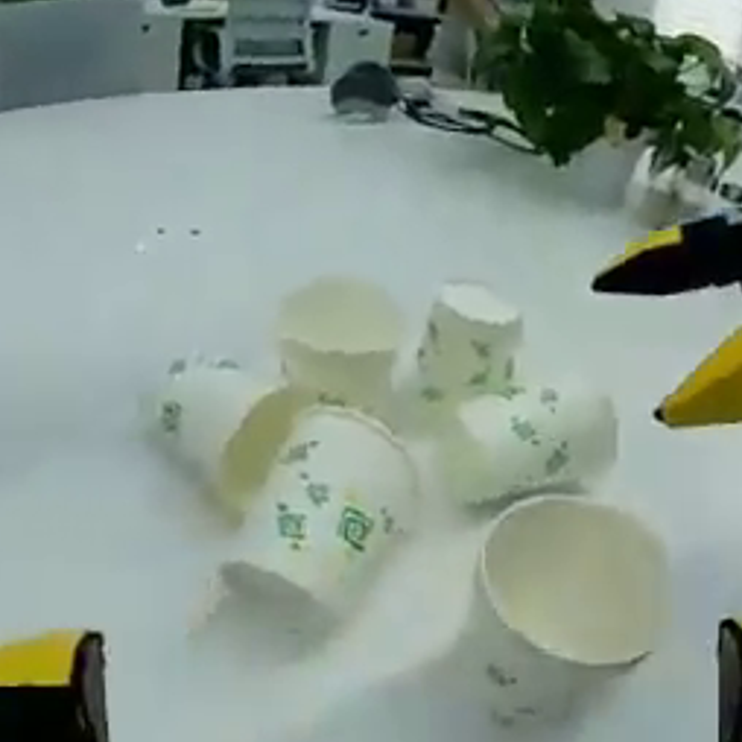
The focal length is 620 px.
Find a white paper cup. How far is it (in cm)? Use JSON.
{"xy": [337, 506], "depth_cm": 25.4}
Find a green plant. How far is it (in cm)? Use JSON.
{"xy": [582, 77], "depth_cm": 70.9}
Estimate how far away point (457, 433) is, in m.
0.333
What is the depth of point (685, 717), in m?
0.244
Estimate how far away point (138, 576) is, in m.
0.264
